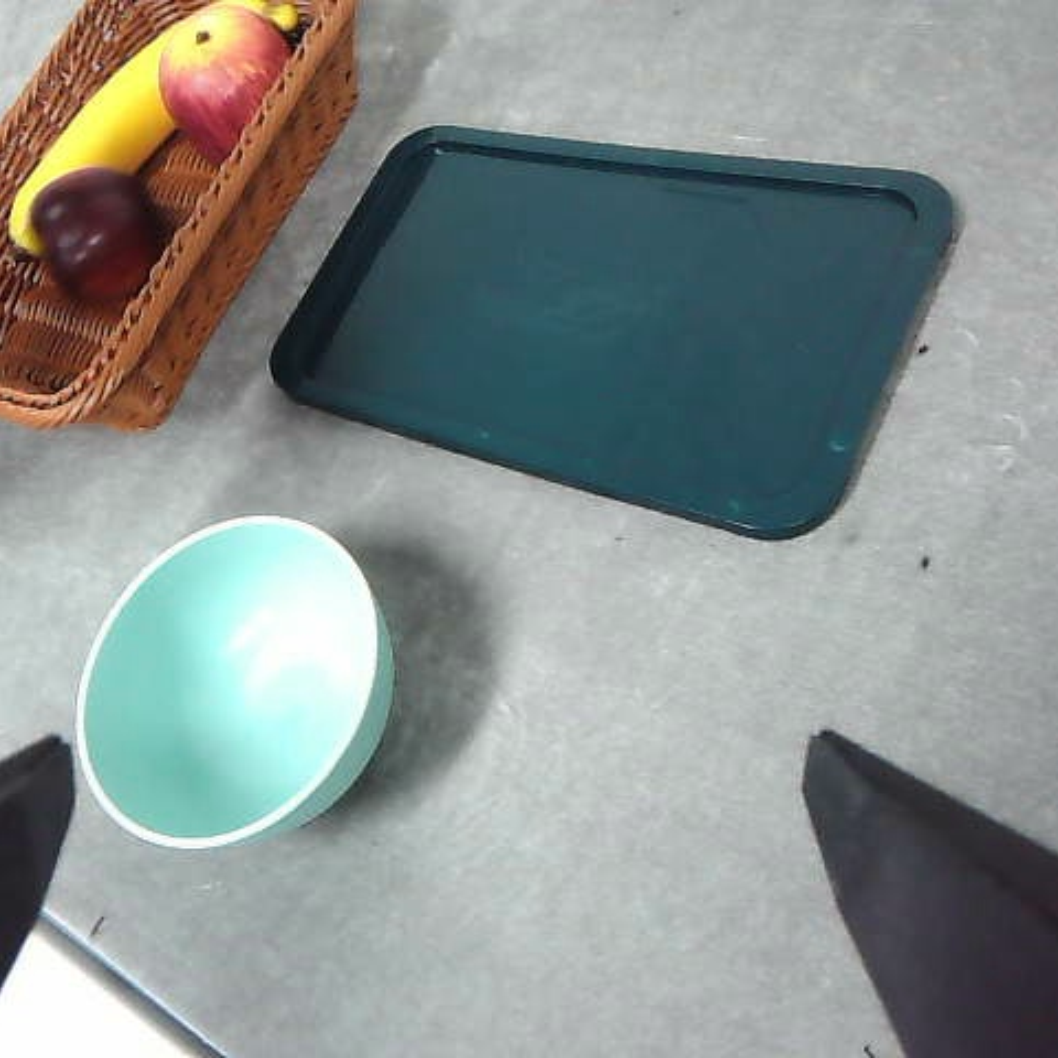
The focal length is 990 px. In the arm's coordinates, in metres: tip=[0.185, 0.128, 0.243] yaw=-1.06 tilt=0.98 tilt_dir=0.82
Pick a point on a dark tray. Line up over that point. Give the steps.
Dark tray: pixel (653, 329)
Spot straight below the gripper: (741, 984)
Offset right in the image ≈ 0.003 m
Offset up in the image ≈ 0.241 m
Image right, in the arm's axes = (cos(yaw), sin(yaw)) = (cos(-1.06), sin(-1.06)) = (0.489, -0.872)
Image up, in the arm's axes = (-sin(yaw), cos(yaw)) = (0.872, 0.489)
Move = offset right · image right + offset up · image up = 0.003 · (0.489, -0.872) + 0.241 · (0.872, 0.489) = (0.212, 0.115) m
New position = tip + move = (0.185, 0.128) + (0.212, 0.115) = (0.397, 0.243) m
Length of the move = √(0.212² + 0.115²) = 0.241 m
Lined up already (within 0.02 m)? 0.241 ≥ 0.02, so no
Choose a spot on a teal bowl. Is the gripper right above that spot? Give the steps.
Teal bowl: pixel (236, 673)
Spot straight below the gripper: (741, 984)
Offset right in the image ≈ -0.178 m
Offset up in the image ≈ 0.118 m
Image right, in the arm's axes = (cos(yaw), sin(yaw)) = (cos(-1.06), sin(-1.06)) = (0.489, -0.872)
Image up, in the arm's axes = (-sin(yaw), cos(yaw)) = (0.872, 0.489)
Move = offset right · image right + offset up · image up = -0.178 · (0.489, -0.872) + 0.118 · (0.872, 0.489) = (0.016, 0.213) m
New position = tip + move = (0.185, 0.128) + (0.016, 0.213) = (0.201, 0.341) m
Length of the move = √(0.016² + 0.213²) = 0.214 m
Lined up (within 0.02 m)? 0.214 ≥ 0.02, so no
